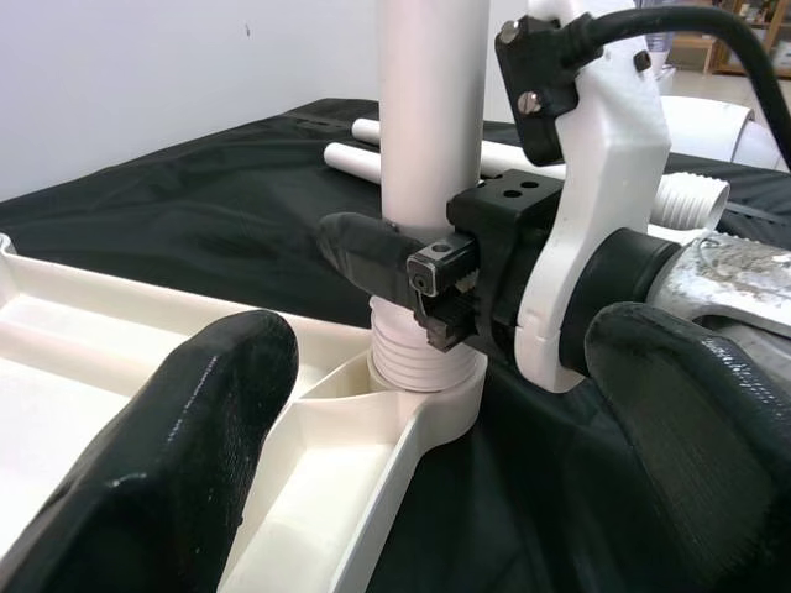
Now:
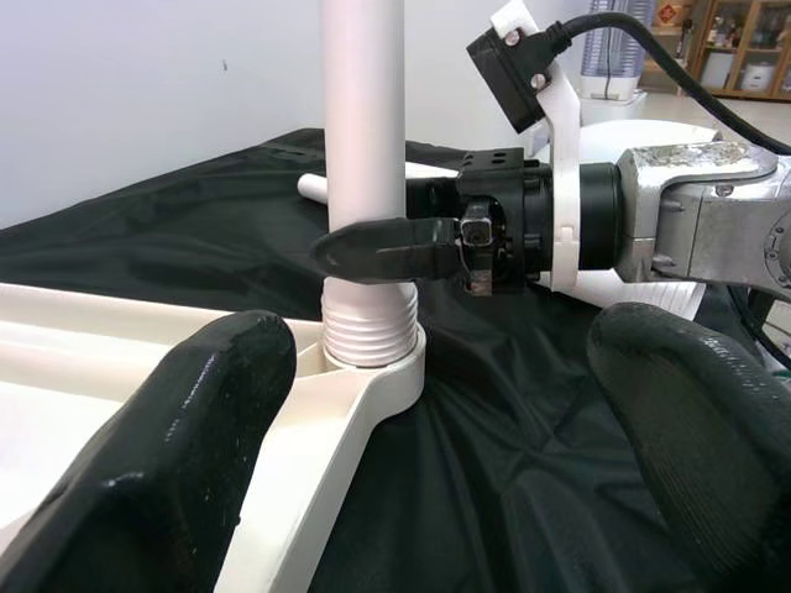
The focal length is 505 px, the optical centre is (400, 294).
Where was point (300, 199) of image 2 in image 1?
[327, 169]
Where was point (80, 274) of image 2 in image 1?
[105, 241]
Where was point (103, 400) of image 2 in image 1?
[135, 369]
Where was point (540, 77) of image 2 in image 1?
moved
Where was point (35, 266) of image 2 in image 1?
[58, 232]
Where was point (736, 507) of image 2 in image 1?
on the gripper
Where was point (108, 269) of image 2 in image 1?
[132, 237]
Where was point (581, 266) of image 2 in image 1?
moved
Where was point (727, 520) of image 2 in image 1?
on the gripper
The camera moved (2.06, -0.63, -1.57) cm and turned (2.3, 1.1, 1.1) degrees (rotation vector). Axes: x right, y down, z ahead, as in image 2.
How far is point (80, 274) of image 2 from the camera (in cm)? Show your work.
In image 1: (105, 241)
Lens distortion: small
With the camera's turn undone = (105, 241) rotated by (-2.3, -1.1, -1.1) degrees = (92, 267)
Shift in x = 92 - 80 = 12 px
Pixels from centre = 92 - 400 = -308 px
Depth = (focal length * move right - pixels from centre * move ahead) / shift = (505 * 2.06 - (-308) * (-1.57)) / 12 = (1040.3 - 483.56) / 12 = 556.74 / 12 = 46.4 cm
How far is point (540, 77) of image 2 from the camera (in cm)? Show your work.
In image 1: it moved, so can't triangulate
Estimated depth: about 20.4 cm
